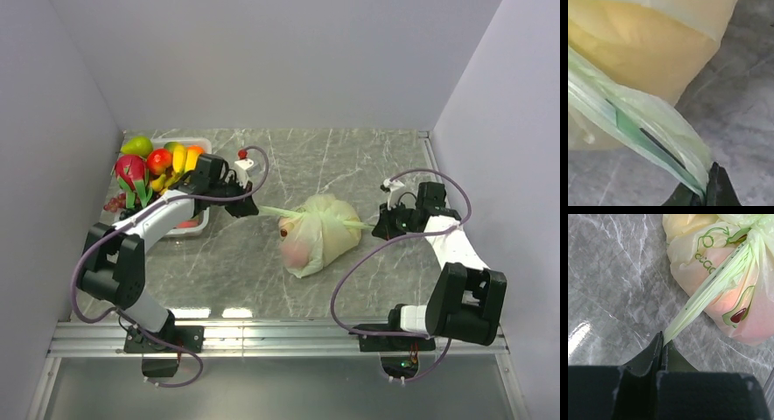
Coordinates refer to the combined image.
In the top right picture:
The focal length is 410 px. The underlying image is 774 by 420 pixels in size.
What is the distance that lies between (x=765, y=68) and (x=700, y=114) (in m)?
0.04

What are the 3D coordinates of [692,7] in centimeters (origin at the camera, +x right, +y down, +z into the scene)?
(0.8, -3.5, 15.2)

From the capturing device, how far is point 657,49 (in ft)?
0.48

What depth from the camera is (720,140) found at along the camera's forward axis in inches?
8.56

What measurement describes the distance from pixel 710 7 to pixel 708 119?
2.94 inches

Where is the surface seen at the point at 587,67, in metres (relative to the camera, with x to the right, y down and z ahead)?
(-0.024, -0.010, 0.125)

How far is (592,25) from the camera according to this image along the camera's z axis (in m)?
0.13

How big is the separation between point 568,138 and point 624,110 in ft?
0.17

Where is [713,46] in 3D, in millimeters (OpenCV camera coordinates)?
(17, -23, 165)

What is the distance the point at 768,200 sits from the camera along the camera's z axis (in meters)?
0.21

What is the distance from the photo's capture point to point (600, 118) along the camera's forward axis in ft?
0.40

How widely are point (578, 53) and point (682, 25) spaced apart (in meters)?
0.04

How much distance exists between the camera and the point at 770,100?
0.20 meters

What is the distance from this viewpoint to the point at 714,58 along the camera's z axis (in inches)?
8.43

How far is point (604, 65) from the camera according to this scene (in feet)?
0.45

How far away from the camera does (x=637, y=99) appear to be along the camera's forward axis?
123 millimetres
